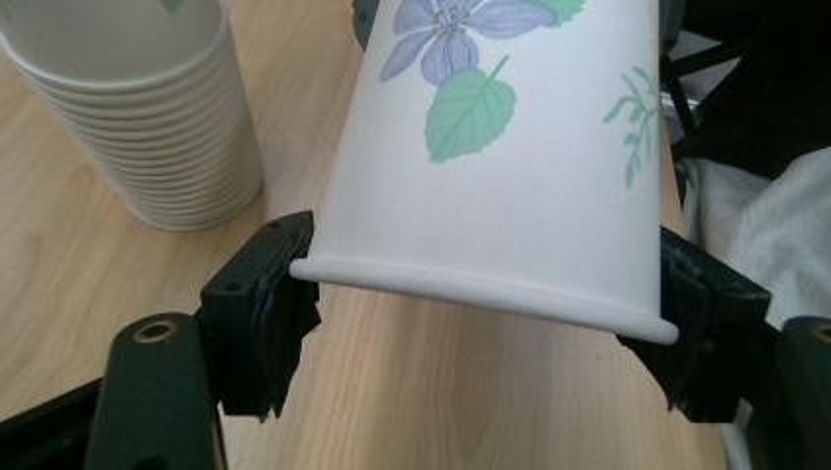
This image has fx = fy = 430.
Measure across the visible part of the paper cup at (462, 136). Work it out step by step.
True size ~ 5.5 cm
Edges: (349, 116), (656, 172)
Apparent size = sqrt((656 - 349)**2 + (172 - 116)**2) = 312 px
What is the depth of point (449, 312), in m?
0.218
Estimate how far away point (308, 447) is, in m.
0.179
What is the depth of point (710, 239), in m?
0.257
